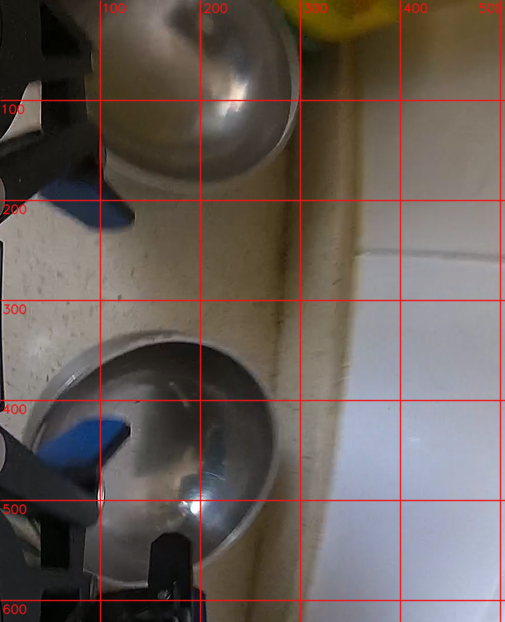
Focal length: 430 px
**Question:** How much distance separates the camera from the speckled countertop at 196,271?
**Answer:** 24.3cm

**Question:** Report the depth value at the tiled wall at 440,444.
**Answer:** 21.4cm

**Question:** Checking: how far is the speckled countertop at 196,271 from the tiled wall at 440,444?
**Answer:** 16.5cm

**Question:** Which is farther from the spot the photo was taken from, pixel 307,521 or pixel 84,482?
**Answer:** pixel 307,521

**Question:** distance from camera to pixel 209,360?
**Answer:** 19.6cm

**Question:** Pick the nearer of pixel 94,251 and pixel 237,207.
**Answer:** pixel 94,251

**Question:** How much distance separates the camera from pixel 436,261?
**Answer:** 21.7cm

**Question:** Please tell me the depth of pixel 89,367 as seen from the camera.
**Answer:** 15.7cm

